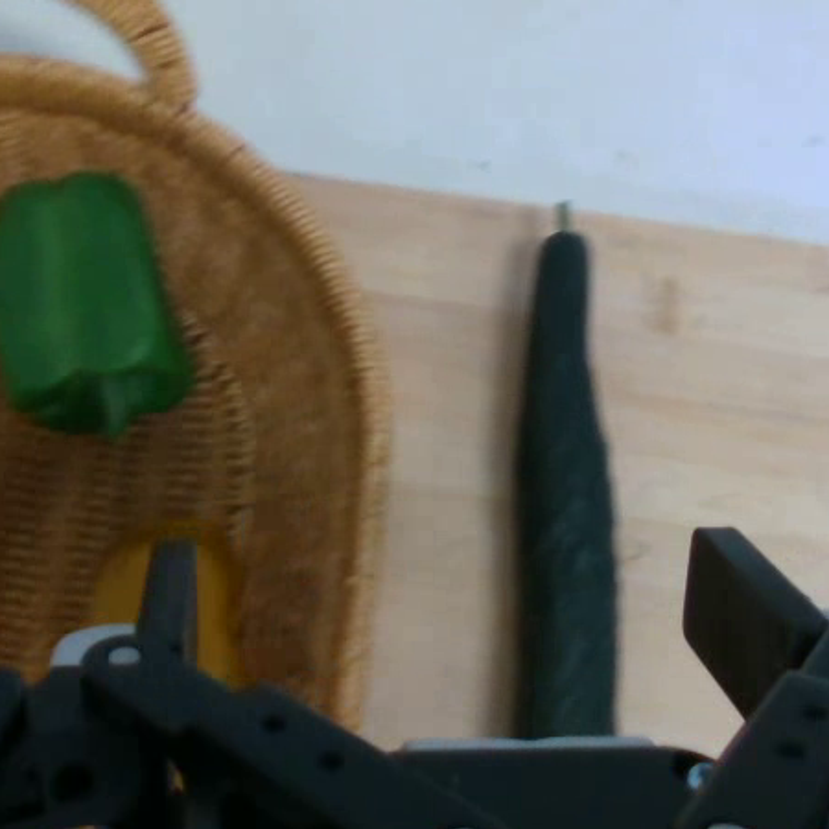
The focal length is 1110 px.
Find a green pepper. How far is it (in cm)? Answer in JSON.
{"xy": [91, 349], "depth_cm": 35.8}
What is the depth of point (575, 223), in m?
0.435
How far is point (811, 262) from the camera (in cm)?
43.1
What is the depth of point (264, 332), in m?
0.407
